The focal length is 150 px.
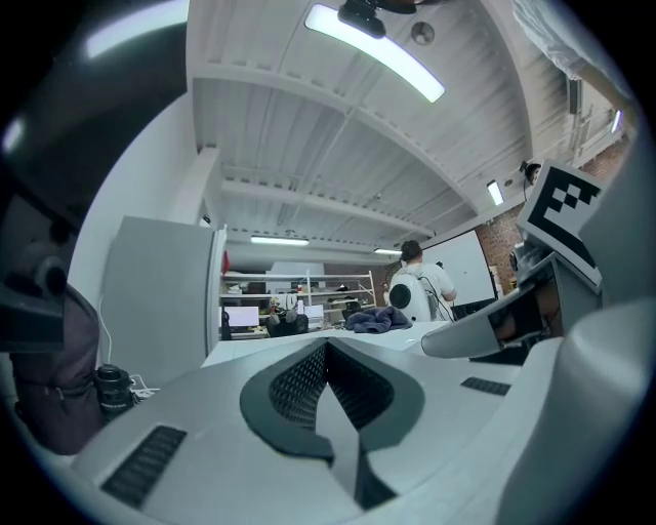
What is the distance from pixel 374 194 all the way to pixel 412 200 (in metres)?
0.924

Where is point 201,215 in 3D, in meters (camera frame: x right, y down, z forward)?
(-1.210, -0.430, 1.254)

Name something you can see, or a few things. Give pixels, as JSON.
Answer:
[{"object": "person", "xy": [434, 275]}]

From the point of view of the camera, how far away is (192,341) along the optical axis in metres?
0.479

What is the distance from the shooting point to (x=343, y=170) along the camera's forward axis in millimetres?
2079

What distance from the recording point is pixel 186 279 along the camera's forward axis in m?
0.536

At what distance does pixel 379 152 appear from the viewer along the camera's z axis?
179.3cm

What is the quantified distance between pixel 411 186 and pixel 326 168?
1.595m

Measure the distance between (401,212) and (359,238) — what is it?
55.15 inches

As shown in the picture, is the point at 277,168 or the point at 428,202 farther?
the point at 428,202

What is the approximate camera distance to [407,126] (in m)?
1.405

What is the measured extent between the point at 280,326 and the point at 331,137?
218.8 cm

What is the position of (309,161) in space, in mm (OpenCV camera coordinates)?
(-217, -1305, 1854)

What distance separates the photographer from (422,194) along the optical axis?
2.658 metres

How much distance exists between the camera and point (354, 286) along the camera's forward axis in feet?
14.895

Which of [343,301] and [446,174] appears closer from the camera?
[446,174]

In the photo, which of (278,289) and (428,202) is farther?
(278,289)

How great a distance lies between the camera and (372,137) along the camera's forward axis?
1579 millimetres
